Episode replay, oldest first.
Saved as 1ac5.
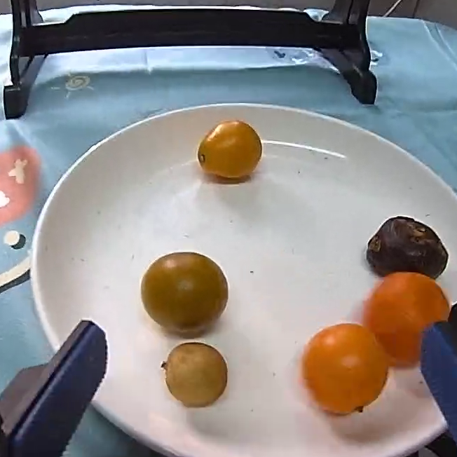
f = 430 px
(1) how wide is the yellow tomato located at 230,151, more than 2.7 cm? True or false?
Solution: True.
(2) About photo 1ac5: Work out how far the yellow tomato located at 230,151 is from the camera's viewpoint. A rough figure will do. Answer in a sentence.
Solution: It's about 27 cm away.
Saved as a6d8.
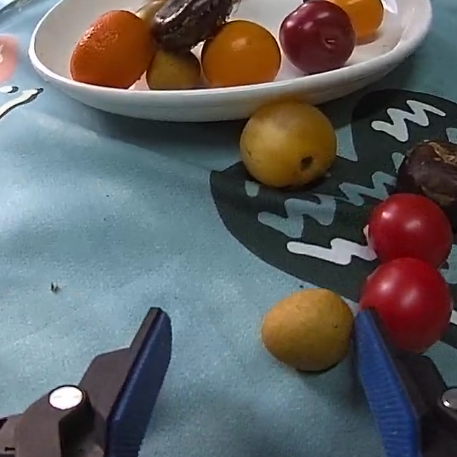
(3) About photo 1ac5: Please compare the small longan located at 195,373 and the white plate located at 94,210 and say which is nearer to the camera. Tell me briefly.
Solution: Closer: the small longan
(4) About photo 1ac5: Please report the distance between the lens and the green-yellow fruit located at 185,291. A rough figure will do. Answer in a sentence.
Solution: The green-yellow fruit located at 185,291 sits about 18 cm away.
